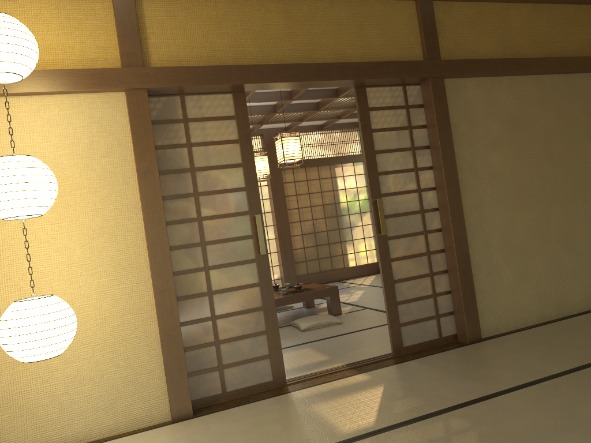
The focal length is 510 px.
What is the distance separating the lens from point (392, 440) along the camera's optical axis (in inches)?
103

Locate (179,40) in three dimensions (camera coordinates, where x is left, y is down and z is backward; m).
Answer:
(0.82, -1.27, -3.59)

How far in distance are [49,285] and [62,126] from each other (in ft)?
3.35

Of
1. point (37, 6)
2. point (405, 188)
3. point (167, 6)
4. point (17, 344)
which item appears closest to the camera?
point (17, 344)

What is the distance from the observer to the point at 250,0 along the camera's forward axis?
3.79m

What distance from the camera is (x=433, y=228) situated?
439 centimetres

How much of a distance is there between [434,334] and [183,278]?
2.17 metres

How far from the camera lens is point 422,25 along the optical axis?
4250mm

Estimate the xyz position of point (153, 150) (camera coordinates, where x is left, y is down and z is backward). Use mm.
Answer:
(952, -475, -3439)

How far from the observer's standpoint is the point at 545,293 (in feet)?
15.1

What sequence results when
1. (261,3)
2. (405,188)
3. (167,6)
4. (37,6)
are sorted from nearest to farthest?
(37,6) < (167,6) < (261,3) < (405,188)

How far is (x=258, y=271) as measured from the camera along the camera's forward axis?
12.5 ft

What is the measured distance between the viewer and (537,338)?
4.08 m

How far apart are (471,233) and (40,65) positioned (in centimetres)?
349

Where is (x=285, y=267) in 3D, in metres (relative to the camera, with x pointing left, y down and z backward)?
(0.18, 0.83, -9.31)

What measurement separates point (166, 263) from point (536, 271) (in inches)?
128

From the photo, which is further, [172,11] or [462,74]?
[462,74]

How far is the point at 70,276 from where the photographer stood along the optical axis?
129 inches

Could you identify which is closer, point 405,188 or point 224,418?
point 224,418

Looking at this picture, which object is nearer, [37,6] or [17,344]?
[17,344]

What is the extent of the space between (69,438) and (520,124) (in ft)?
14.3

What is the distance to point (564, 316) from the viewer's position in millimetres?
4663

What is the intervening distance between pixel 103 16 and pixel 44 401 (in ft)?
8.26
